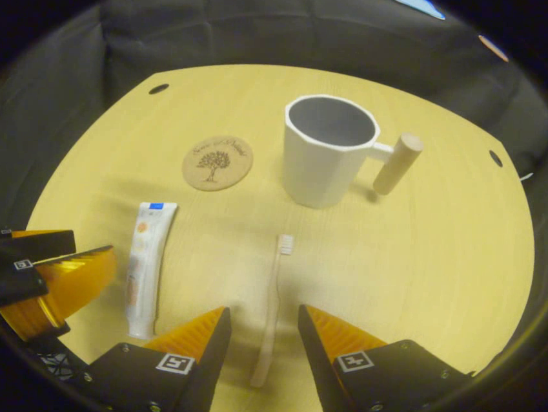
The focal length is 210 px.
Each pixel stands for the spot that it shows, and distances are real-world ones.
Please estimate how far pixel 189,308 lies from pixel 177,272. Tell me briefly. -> Pixel 189,308 and pixel 177,272 are 0.044 m apart.
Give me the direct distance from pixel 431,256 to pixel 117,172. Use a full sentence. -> Taking depth into account, pixel 431,256 and pixel 117,172 are 0.464 m apart.
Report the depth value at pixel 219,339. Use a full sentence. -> As far as I can tell, pixel 219,339 is 0.096 m from the camera.
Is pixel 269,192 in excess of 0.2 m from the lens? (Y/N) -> Y.
